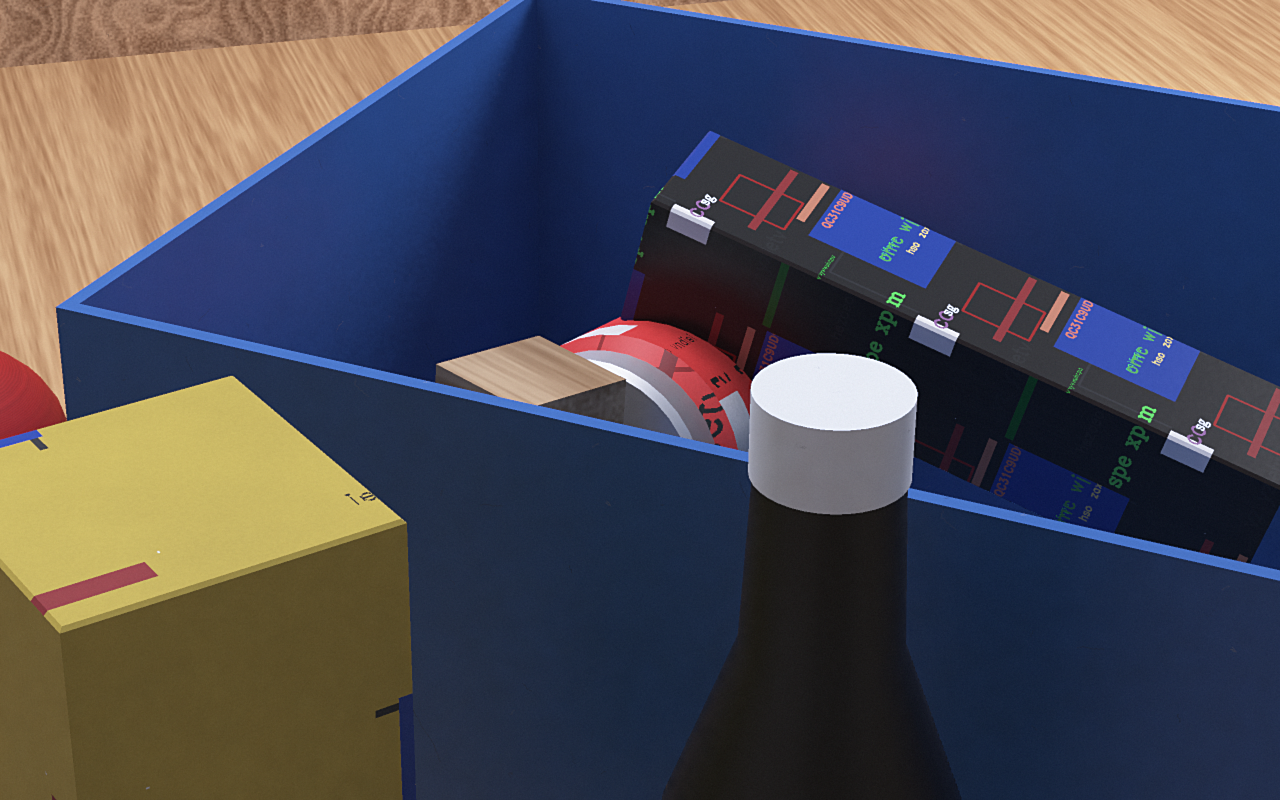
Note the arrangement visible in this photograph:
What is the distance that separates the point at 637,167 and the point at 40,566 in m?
0.417

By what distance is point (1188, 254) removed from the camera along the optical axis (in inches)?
31.87

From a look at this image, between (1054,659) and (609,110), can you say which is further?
(609,110)

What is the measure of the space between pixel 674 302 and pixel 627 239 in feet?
0.497

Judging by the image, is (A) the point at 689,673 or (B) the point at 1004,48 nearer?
(A) the point at 689,673

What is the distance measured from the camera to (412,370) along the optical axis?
83.6 centimetres

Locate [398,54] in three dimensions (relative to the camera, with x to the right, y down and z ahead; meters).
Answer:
(-0.114, -0.164, 1.292)

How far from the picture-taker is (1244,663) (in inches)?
22.18

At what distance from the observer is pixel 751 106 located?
849 millimetres

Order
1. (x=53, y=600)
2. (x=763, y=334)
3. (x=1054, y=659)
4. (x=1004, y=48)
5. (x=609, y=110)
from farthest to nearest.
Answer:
(x=1004, y=48) → (x=609, y=110) → (x=763, y=334) → (x=1054, y=659) → (x=53, y=600)

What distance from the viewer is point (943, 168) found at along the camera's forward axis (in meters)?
0.831

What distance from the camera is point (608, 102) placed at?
87.0 cm

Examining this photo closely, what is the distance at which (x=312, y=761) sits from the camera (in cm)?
51.3

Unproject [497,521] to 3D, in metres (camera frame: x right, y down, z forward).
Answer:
(-0.033, 0.028, 0.629)

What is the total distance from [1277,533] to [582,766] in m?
0.284

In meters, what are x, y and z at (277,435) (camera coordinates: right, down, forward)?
(-0.071, 0.007, 0.530)

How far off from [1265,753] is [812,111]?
1.067 feet

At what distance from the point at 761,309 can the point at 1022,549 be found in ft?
0.563

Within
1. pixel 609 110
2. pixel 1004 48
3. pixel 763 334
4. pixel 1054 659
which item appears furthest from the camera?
pixel 1004 48

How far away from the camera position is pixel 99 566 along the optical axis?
1.596 ft

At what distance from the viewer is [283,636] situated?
0.497 metres

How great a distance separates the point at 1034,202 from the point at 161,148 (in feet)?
1.613
